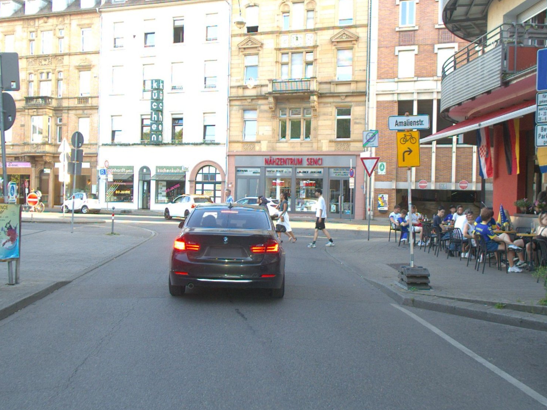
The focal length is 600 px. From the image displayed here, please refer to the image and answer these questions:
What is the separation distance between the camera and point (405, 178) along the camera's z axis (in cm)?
4165

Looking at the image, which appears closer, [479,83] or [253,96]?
[479,83]

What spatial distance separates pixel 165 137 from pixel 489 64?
3630 cm

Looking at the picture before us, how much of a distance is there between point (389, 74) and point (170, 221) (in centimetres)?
1889

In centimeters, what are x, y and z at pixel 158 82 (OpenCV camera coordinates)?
(-904, -919, 4665)

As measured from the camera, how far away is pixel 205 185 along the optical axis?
46642 mm

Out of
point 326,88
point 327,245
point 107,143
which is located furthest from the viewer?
point 107,143

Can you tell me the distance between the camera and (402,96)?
41.4 meters

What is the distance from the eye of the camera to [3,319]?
24.7ft

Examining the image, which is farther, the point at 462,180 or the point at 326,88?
the point at 326,88

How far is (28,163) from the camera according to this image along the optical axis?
52.2m

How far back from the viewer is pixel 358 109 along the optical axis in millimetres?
42450

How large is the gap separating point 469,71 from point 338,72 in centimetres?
2859

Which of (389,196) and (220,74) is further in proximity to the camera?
(220,74)

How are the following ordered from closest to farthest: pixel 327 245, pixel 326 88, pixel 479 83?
pixel 479 83, pixel 327 245, pixel 326 88

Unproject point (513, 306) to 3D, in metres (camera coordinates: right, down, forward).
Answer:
(3.55, 1.43, 8.91)

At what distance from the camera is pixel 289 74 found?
44.4m

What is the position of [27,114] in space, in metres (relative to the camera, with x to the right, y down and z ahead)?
(-21.03, -7.39, 50.81)

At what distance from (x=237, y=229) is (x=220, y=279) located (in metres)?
0.73

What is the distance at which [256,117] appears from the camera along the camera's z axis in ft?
149

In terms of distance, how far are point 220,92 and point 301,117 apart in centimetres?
686

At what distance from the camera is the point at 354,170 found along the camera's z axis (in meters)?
40.4

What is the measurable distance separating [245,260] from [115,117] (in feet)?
143
